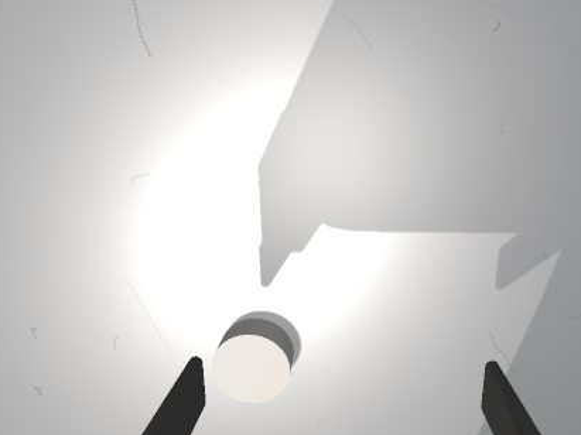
depth of the point at column 498, row 129 (cm): 17.0
depth reading for the cap at pixel column 253, row 360 (cm): 19.3
direct distance the point at column 279, row 222–the cap at pixel column 253, row 360 (cm): 6.2
